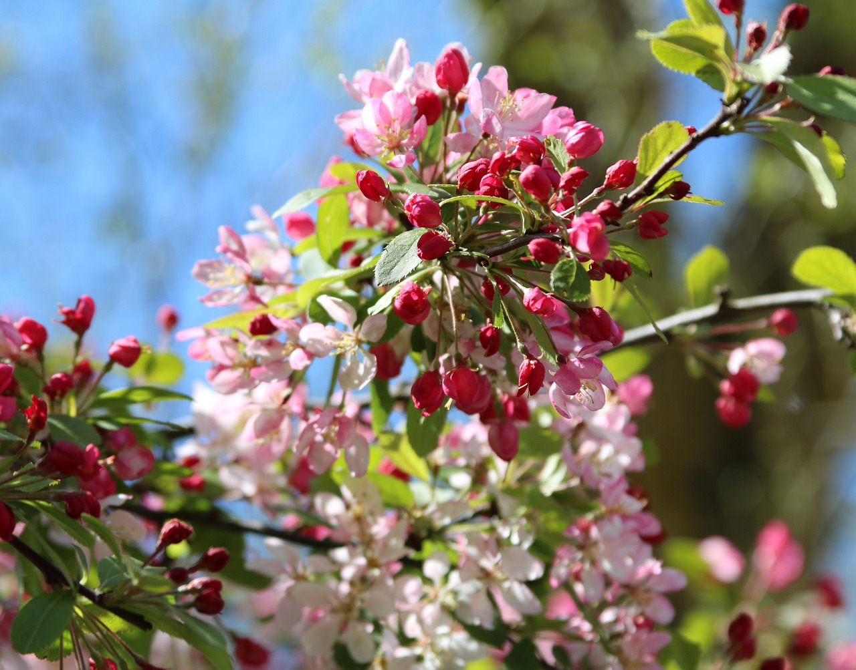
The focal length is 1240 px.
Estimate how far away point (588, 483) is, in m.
0.56
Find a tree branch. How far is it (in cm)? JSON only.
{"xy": [727, 312], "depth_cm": 60.7}
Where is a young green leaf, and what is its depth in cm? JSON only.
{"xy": [41, 620], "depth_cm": 44.1}
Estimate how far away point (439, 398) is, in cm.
47.0
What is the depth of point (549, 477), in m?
0.58
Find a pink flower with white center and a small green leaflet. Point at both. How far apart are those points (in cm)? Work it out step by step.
Pink flower with white center: at (346, 342), depth: about 49.5 cm
Small green leaflet: at (332, 226), depth: about 51.5 cm
Difference in the image plane: about 4.8 cm
Depth difference = 51.5 - 49.5 = 2.0 cm
Total distance = sqrt(difference in the image plane^2 + depth difference^2) = sqrt(4.8^2 + 2.0^2) = 5.2 cm
